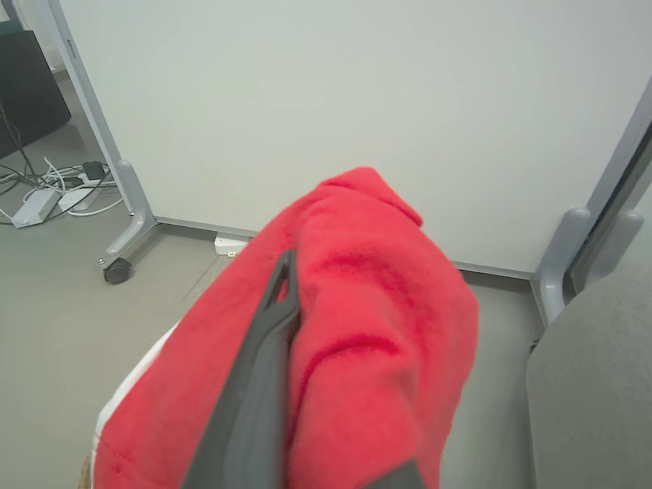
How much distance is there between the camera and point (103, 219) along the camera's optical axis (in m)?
1.001

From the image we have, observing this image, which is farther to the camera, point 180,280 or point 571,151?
point 180,280

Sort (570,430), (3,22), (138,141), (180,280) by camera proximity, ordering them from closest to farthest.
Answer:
(570,430) → (138,141) → (180,280) → (3,22)

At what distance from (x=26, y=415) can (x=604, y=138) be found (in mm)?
1055

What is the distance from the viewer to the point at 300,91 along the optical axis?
1.840 feet

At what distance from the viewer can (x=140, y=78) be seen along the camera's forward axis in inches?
24.29

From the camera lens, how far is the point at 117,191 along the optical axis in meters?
1.134

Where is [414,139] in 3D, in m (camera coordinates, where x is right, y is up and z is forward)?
(0.148, 0.178, 0.567)

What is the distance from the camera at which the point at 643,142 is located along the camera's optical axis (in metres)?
0.493

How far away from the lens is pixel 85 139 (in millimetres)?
1532

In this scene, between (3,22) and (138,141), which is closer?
(138,141)

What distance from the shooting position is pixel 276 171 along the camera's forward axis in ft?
2.224

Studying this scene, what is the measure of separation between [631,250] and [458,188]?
1.089 feet

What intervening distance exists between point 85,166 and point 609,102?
1468 millimetres

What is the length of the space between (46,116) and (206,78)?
1.624 m

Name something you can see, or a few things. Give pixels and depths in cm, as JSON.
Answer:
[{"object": "dark box", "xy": [3, 89], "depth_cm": 134.5}]

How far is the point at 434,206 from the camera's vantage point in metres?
0.639

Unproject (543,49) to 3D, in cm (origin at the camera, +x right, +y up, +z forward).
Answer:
(29.1, 26.2, 44.5)
